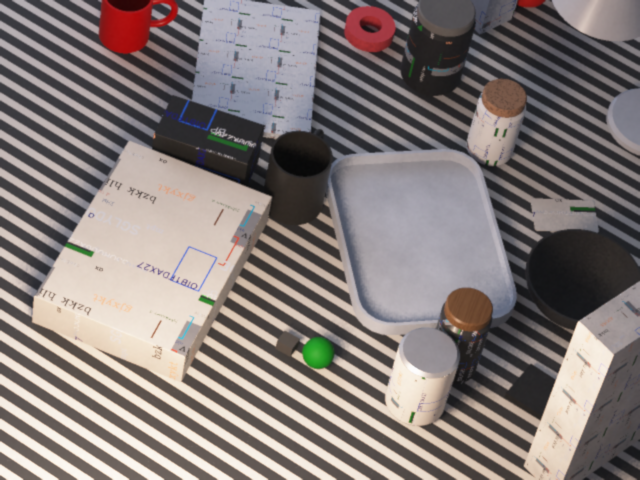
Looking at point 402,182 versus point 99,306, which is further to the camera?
point 402,182

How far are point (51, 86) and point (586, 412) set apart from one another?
0.886 m

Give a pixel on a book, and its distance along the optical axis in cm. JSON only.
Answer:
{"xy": [258, 63], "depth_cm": 322.7}

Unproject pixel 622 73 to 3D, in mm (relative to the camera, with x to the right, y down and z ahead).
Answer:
(421, -232, 3324)

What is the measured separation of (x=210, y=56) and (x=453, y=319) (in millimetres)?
587

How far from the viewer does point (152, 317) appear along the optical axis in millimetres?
2886

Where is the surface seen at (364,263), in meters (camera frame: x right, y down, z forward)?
(0.057, 0.030, 3.048)

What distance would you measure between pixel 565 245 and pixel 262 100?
0.453 meters

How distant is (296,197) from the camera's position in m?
3.030

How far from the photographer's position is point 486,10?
329.3 centimetres

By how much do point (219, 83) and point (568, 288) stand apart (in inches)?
21.43

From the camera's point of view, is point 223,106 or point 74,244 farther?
point 223,106

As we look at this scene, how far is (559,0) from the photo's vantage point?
3.118 meters

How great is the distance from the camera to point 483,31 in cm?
333.1

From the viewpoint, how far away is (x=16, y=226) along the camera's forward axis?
3.011 m

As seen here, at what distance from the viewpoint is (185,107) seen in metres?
3.073

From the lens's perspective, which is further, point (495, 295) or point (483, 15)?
point (483, 15)

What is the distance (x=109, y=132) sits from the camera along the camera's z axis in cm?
312.8

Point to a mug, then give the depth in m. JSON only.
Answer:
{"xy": [298, 176], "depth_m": 3.002}
